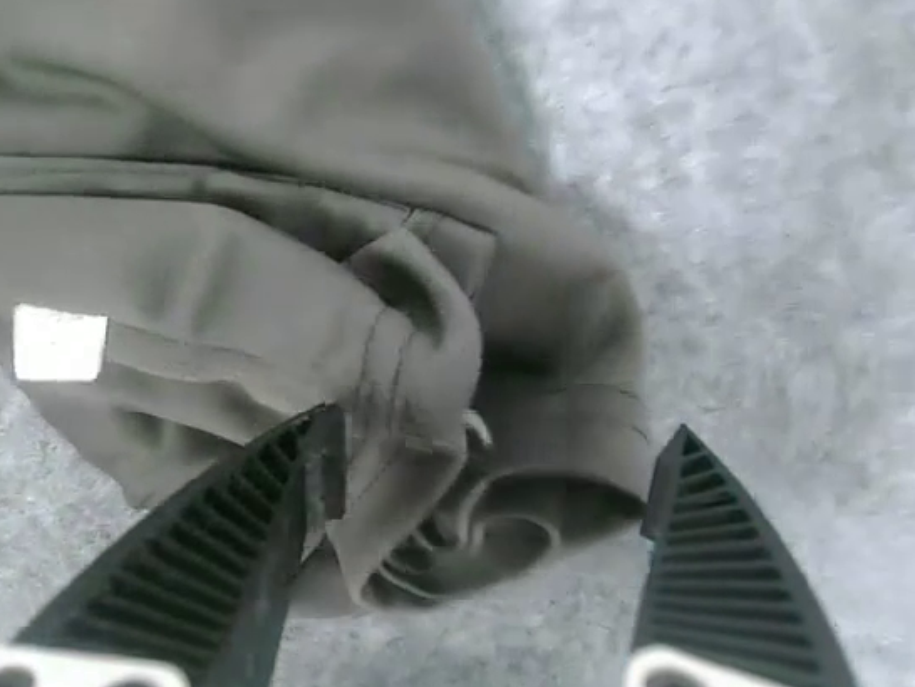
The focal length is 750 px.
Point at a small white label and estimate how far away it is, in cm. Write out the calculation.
Pixel: (61, 344)
Opposite edges: (13, 342), (105, 345)
Apparent span = sqrt((105 - 13)^2 + (345 - 342)^2) = 92 px
Real span: about 1.9 cm
Depth = focal length * real span / apparent span = 750 * 1.9 / 92 = 15.5 cm
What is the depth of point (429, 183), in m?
0.15
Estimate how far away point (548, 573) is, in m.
0.22
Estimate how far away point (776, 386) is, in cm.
20.2
